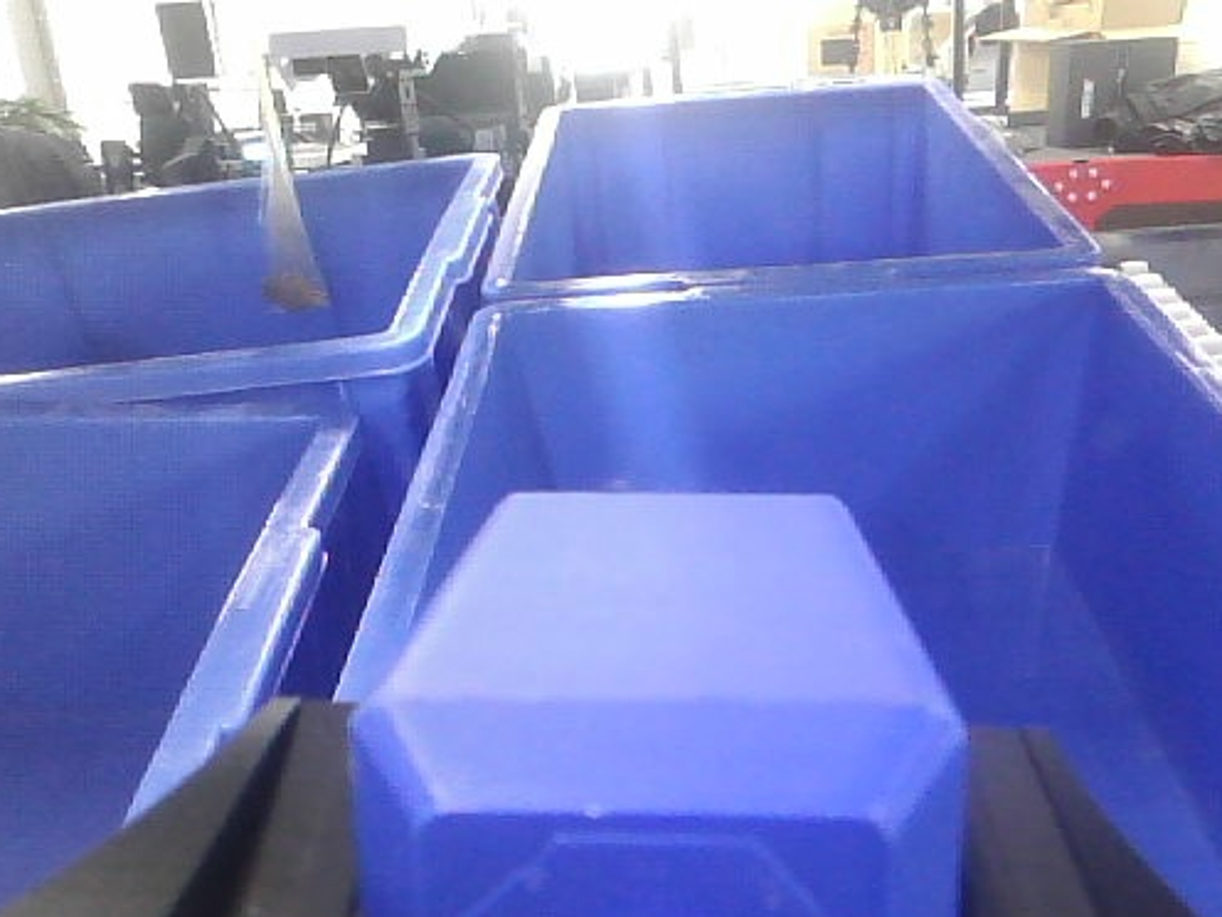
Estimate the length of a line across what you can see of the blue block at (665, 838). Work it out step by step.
True span ≈ 4.0 cm
Endpoints: (358, 838), (962, 838)
Span in the image = 962 − 358 = 604 px
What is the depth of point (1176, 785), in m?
0.547
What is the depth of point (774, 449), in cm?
69.2
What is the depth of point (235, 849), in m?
0.092
